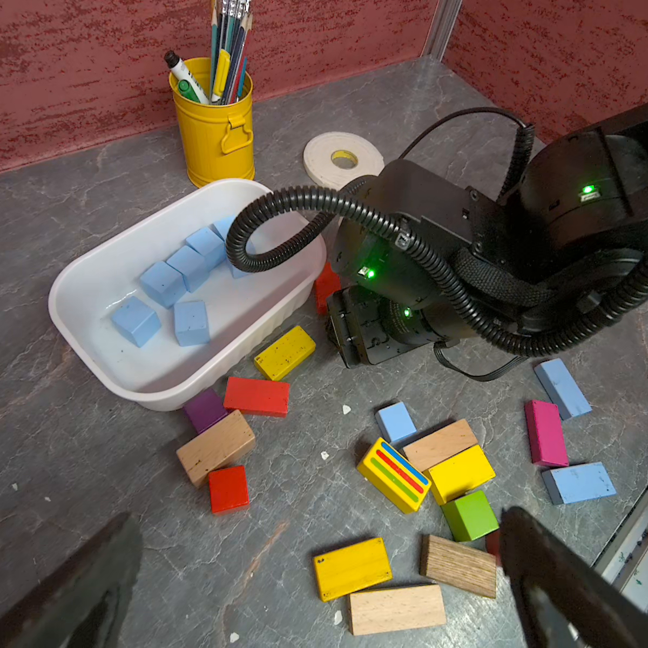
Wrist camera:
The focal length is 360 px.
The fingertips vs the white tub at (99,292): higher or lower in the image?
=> The fingertips are lower in the image.
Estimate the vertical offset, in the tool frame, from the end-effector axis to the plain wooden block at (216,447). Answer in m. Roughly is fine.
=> The gripper should go 0.14 meters down.
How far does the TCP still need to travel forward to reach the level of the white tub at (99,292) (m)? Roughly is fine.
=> Still 0.28 meters.
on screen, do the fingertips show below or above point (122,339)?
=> The fingertips appear below point (122,339) in the frame.
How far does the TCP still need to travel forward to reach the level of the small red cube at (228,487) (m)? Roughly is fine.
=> Still 0.14 meters.
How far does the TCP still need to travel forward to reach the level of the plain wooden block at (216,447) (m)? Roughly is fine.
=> Still 0.17 meters.
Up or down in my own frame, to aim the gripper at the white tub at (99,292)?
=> It's down in the gripper's frame.
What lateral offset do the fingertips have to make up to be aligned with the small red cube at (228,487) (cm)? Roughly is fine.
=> That's 7 centimeters left.
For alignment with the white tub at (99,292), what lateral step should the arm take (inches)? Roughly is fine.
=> Maybe 9 inches left.
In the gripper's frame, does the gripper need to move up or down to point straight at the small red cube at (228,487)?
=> Go down.
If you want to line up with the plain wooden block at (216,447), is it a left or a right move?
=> Going by the photo, left.
